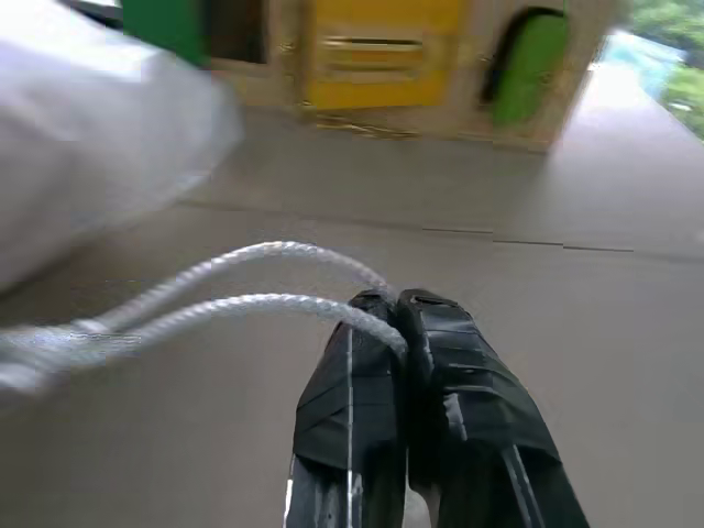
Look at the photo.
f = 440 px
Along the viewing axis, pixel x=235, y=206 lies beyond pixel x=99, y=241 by 39 mm.
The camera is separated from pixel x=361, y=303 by 81 mm.
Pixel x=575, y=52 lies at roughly 306 mm from the camera.
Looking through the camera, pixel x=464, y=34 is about 293 mm away.
